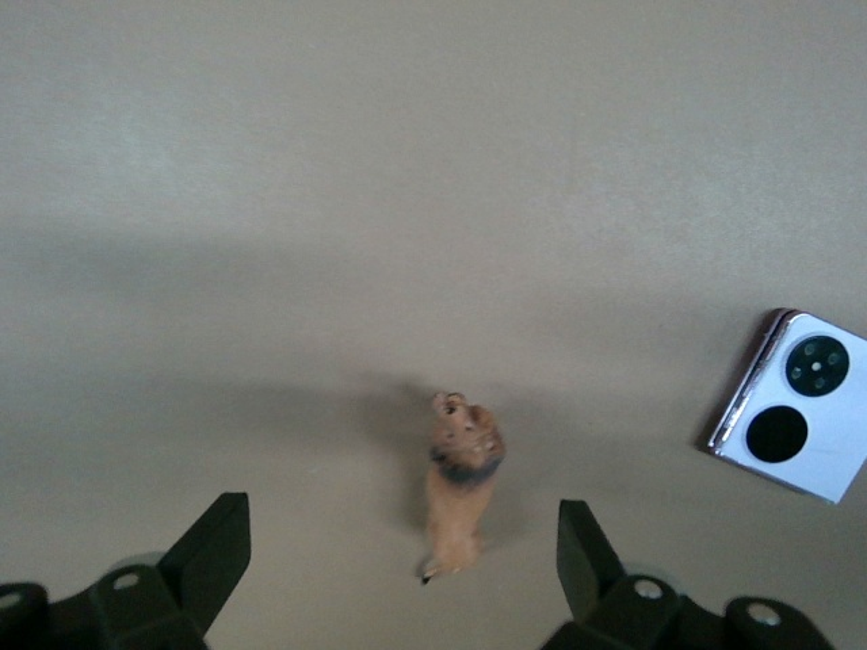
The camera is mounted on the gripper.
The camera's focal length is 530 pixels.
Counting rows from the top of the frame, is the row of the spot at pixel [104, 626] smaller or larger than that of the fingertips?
Larger
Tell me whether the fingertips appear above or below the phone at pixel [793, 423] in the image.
Below
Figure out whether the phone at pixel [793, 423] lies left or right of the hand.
Right
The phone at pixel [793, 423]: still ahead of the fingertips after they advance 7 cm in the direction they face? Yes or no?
Yes
